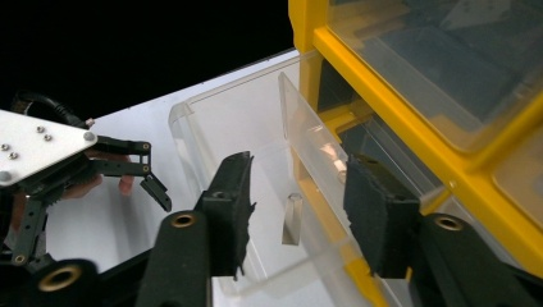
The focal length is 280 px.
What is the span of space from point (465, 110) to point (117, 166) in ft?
0.87

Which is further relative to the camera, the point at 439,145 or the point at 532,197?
the point at 439,145

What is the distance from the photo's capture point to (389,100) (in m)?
0.14

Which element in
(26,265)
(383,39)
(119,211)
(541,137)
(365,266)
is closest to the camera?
(541,137)

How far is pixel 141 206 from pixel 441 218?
13.98 inches

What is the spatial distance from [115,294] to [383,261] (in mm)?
67

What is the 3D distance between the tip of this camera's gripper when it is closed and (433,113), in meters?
0.07

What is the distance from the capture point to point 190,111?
178 millimetres

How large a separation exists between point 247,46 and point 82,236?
2.974 ft

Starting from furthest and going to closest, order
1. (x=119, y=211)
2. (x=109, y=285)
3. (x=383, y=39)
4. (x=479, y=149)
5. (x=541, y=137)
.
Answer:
(x=119, y=211)
(x=383, y=39)
(x=479, y=149)
(x=541, y=137)
(x=109, y=285)

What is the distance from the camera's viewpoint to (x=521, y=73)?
0.287 feet

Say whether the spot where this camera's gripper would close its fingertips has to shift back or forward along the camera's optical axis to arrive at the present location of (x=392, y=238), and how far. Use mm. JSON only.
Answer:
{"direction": "back", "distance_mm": 39}

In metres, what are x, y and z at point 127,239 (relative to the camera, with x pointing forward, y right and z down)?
(0.329, -0.171, 0.103)

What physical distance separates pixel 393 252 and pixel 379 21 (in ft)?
0.37

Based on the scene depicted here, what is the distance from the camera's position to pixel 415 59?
0.407 feet

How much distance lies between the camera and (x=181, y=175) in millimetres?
374

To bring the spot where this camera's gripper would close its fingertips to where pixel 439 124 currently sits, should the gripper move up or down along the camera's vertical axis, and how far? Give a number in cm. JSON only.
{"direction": "up", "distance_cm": 1.9}

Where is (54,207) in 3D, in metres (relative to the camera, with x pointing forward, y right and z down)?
(0.359, -0.282, 0.071)

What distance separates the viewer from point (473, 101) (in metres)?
0.11

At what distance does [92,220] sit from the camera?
0.35 meters

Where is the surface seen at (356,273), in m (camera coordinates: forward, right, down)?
(0.271, 0.084, 0.117)

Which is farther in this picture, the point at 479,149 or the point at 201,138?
the point at 201,138

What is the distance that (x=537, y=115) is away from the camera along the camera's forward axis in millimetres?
84

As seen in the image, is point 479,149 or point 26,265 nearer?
point 479,149

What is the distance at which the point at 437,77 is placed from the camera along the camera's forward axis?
0.12 metres

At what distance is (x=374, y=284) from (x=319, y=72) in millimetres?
202

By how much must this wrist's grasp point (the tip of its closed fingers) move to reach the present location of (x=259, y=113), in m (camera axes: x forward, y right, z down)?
(0.101, -0.018, -0.037)
